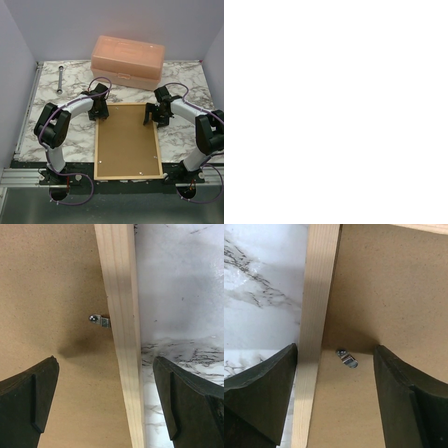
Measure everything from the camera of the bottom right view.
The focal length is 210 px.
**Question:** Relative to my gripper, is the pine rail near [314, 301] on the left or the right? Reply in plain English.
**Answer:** It's left for the pine rail near [314, 301].

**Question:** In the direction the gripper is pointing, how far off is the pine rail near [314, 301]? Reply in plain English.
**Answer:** 15 mm along the approach axis.

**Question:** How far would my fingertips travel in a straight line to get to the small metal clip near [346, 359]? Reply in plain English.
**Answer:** 18 mm.

